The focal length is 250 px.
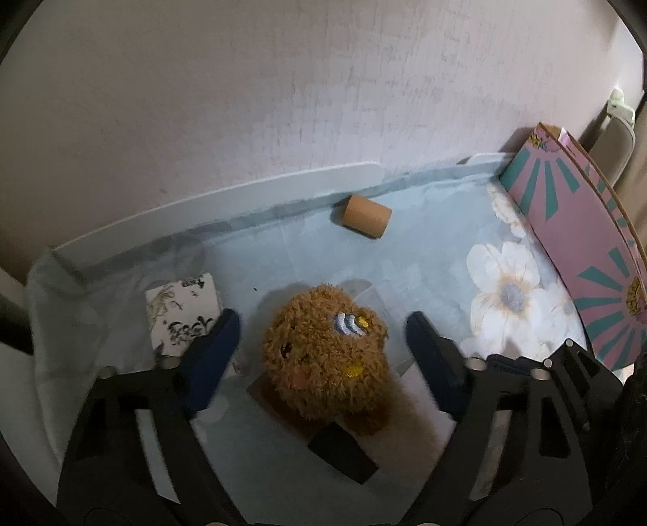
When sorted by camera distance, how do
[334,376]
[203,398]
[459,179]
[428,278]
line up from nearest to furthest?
[203,398], [334,376], [428,278], [459,179]

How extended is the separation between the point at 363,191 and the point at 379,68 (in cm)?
9.2

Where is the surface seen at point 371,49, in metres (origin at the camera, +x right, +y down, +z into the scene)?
(0.026, -0.109, 0.095)

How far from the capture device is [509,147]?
220mm

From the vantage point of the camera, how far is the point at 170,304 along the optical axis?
123 mm

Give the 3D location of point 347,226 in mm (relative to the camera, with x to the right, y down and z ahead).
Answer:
(17, -21, 173)

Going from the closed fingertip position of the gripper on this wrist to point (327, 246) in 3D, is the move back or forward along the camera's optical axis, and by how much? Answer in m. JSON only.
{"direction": "forward", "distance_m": 0.032}

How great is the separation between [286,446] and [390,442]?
2.20 inches

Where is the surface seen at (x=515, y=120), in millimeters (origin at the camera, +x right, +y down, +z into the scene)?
(208, -147, 177)

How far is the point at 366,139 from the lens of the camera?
0.156 metres

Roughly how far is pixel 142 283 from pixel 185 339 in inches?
2.26

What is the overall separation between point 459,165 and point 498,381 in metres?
0.206

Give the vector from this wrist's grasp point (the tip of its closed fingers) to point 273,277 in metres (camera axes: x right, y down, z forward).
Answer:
(-0.029, -0.022, 0.017)

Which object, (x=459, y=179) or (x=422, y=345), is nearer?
(x=422, y=345)

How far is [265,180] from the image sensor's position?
0.504ft

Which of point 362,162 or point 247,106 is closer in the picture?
point 247,106

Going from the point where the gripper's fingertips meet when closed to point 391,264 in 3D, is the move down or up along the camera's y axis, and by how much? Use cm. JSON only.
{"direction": "up", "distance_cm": 3.0}

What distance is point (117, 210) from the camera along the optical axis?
11.7cm

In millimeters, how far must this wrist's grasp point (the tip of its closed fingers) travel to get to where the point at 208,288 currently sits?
69

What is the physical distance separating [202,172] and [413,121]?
0.146m

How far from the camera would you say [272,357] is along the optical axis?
0.349 feet

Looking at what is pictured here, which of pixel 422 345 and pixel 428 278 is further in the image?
pixel 428 278

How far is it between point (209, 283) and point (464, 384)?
5.45 inches

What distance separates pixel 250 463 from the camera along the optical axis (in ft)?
0.321

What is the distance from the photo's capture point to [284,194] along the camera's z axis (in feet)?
0.526

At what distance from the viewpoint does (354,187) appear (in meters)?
0.176

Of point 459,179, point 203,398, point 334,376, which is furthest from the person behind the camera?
point 459,179
